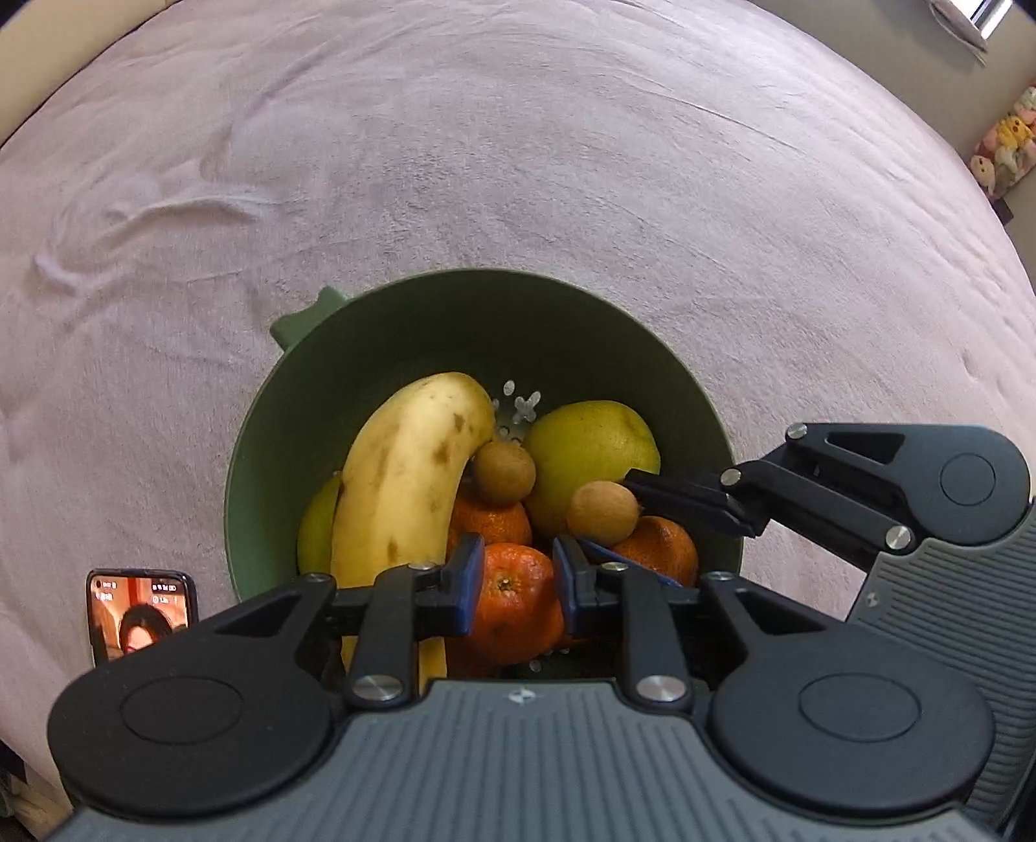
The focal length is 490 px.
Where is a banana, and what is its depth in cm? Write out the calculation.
Location: (408, 457)
Endpoints: (346, 458), (454, 500)
Apparent span = √((454 - 346)² + (500 - 458)²) = 116 px
Physical span ≈ 3.8 cm
Distance = focal length × physical span / apparent span = 490 × 3.8 / 116 = 16.1 cm
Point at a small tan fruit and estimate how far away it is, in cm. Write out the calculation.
Location: (602, 510)
Endpoints: (570, 501), (636, 523)
Apparent span = √((636 - 570)² + (523 - 501)²) = 70 px
Physical span ≈ 2.5 cm
Distance = focal length × physical span / apparent span = 490 × 2.5 / 70 = 17.5 cm
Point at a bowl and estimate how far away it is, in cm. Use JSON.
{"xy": [498, 326], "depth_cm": 21.1}
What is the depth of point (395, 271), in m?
0.270
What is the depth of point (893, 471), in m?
0.107
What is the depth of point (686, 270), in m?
0.319
